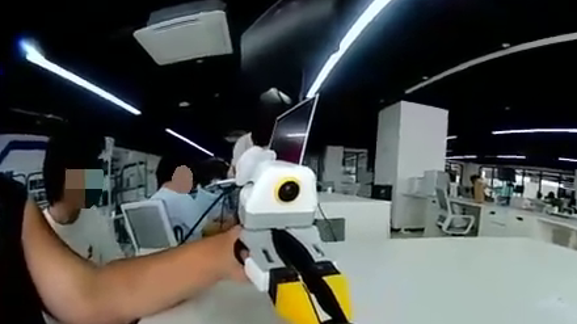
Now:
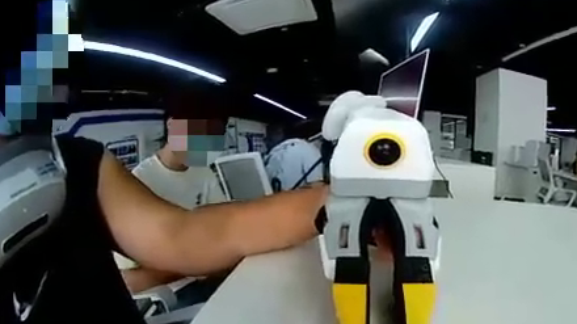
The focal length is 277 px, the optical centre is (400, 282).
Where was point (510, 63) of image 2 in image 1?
[413, 95]
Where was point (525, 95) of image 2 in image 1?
[426, 125]
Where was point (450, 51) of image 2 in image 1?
[352, 88]
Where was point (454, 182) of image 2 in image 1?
[350, 220]
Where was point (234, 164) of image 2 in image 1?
[139, 212]
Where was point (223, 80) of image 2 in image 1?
[138, 112]
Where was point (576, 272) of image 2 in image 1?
[435, 309]
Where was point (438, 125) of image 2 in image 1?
[340, 160]
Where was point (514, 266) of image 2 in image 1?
[371, 312]
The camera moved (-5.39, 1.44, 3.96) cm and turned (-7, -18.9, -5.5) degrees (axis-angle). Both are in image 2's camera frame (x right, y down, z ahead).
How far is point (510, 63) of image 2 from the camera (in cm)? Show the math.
Same point in image 1: (413, 95)
Lens distortion: too large to triangulate
Depth by eye: about 324.9 cm
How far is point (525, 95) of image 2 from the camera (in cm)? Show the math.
Same point in image 1: (426, 125)
Lens distortion: too large to triangulate
Depth by eye: about 357.0 cm
